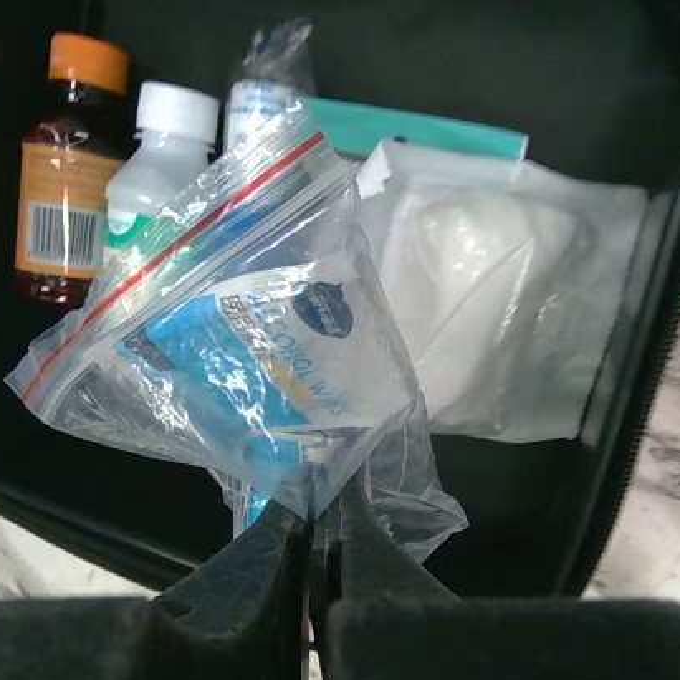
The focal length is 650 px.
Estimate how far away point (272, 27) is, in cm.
25.0
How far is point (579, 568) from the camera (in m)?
0.172
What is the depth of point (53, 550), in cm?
35.3
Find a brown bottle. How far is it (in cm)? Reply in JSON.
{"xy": [70, 158], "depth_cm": 24.4}
